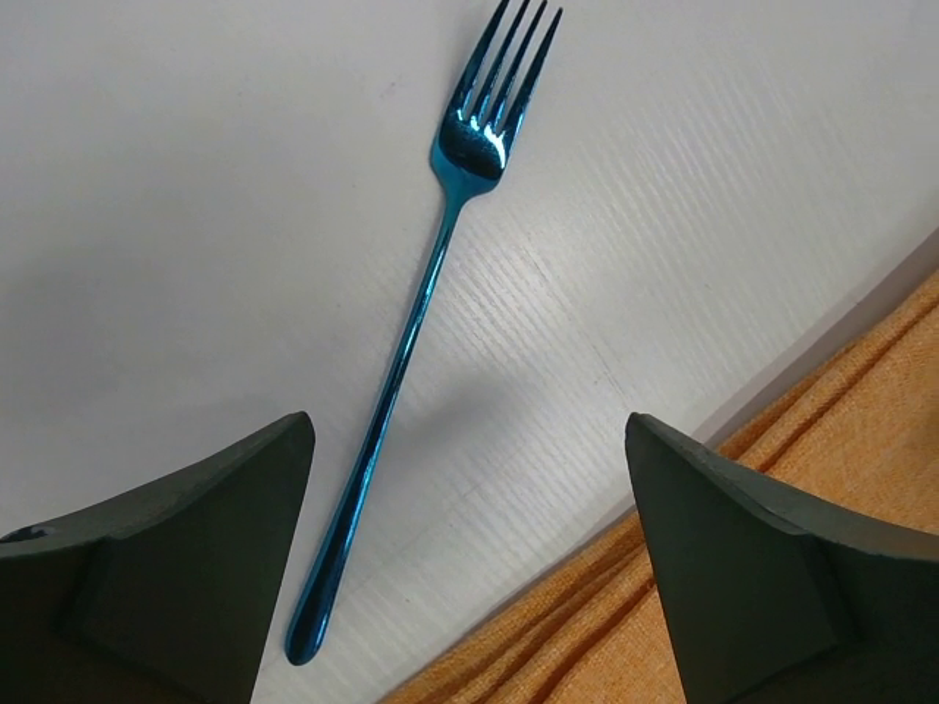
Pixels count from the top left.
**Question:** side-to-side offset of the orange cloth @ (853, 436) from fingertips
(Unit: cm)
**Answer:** Right: 14.4 centimetres

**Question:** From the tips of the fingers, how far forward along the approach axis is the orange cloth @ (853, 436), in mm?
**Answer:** 32 millimetres

